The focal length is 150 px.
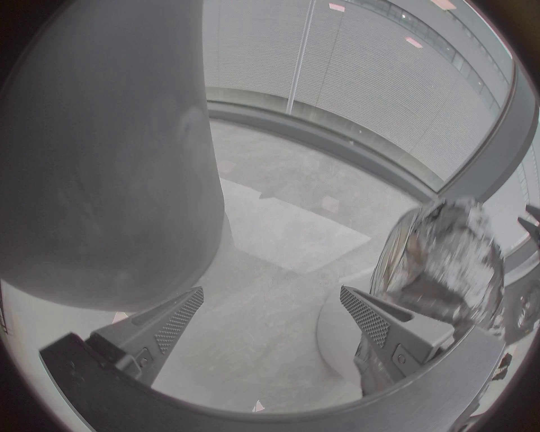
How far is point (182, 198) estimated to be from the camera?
0.341 feet

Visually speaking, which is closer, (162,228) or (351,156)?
(162,228)

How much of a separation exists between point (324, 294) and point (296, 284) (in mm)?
58

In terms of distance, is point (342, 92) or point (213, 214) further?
point (342, 92)

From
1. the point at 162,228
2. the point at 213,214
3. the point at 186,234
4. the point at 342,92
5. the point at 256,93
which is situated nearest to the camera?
the point at 162,228

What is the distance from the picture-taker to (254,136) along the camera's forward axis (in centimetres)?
46.7

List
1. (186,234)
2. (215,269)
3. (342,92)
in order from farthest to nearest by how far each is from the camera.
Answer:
(342,92) → (215,269) → (186,234)

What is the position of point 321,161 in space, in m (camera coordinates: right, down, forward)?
(0.168, -0.182, 0.444)

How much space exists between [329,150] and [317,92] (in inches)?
8.34

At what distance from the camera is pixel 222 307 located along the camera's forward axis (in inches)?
8.24

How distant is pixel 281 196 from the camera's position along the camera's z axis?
34.6cm

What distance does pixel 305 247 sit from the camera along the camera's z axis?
0.288 metres

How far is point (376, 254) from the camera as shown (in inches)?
11.90

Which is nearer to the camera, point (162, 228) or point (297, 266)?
point (162, 228)

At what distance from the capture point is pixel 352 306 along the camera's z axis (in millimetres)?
76

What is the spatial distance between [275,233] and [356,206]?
0.249 meters

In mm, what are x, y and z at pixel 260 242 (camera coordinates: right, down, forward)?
(-19, 49, 279)

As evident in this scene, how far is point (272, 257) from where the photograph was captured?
267mm

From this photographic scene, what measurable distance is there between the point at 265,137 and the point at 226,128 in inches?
6.15

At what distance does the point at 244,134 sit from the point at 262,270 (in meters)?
0.450

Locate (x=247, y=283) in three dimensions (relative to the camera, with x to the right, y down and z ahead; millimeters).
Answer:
(-40, 114, 236)

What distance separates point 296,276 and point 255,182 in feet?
0.780

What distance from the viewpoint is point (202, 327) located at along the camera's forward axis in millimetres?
187
